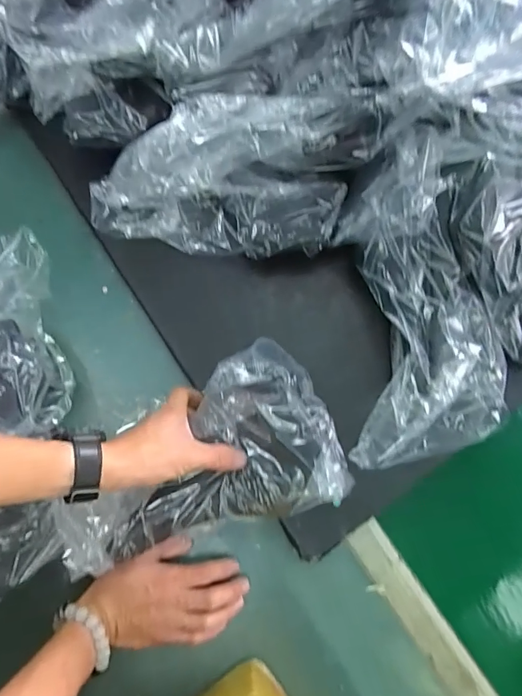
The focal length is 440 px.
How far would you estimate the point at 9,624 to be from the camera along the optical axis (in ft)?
1.57

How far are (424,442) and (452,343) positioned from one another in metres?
0.11

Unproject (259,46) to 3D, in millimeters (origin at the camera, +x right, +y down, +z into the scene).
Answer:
(-2, -321, 472)

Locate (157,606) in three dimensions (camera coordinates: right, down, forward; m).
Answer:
(-0.101, 0.252, 0.435)

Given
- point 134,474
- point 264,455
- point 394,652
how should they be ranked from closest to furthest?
point 134,474, point 264,455, point 394,652

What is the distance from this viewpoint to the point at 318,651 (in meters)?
0.47

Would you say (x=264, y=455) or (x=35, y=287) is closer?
(x=264, y=455)

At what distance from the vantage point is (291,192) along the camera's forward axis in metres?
0.52

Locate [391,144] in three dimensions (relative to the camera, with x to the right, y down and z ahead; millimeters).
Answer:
(155, -242, 529)

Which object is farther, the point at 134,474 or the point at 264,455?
the point at 264,455

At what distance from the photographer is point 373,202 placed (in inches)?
19.56

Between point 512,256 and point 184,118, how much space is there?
0.38 metres

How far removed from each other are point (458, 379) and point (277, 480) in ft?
0.73

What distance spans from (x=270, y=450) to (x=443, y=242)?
11.91 inches

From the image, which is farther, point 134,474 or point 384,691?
point 384,691

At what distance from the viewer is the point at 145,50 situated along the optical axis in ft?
1.67

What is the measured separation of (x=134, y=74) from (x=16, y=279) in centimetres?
28.0

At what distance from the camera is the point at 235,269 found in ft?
1.81

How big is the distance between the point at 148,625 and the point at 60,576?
0.13 m

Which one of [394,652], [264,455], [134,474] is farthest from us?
[394,652]

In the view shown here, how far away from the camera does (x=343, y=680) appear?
1.509 ft

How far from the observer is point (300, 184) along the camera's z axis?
20.48 inches

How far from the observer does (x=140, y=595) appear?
17.22 inches
